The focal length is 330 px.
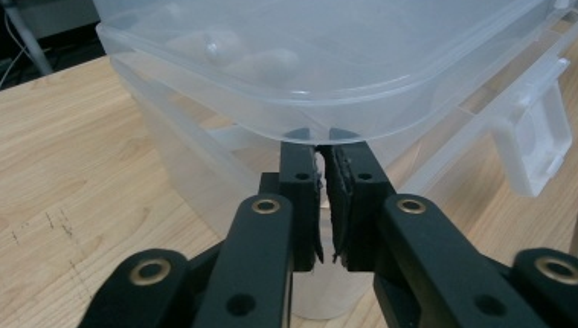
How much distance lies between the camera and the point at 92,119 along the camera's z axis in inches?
12.09

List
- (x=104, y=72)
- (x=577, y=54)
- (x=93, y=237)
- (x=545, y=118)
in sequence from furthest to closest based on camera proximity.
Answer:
(x=577, y=54) → (x=104, y=72) → (x=93, y=237) → (x=545, y=118)

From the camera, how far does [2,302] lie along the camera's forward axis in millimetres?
190

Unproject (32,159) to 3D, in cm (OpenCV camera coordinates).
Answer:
(-20.7, -0.4, 27.0)

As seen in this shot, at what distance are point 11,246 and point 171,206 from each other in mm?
99

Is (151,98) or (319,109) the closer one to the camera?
(319,109)

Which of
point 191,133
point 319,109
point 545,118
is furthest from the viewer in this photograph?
point 545,118

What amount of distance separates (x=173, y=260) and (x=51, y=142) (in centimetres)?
28.9

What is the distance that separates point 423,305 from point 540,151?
0.18m

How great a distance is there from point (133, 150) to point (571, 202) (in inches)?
13.42

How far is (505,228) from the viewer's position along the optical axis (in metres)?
0.22

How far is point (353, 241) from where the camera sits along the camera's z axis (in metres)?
0.09

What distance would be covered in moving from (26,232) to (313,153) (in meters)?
0.22

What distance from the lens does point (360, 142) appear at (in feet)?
0.35

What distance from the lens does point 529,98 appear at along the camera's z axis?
0.16 metres

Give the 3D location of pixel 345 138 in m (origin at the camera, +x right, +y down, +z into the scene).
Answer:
(0.018, -0.008, 0.106)

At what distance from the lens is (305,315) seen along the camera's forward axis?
0.18 m

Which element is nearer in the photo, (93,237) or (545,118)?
(545,118)

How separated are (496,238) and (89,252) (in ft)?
0.87

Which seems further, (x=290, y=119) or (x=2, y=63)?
(x=2, y=63)

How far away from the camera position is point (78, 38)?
1789 mm

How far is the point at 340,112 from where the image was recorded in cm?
10.1

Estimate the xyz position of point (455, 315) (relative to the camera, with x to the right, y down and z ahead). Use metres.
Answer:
(0.024, 0.022, 0.048)
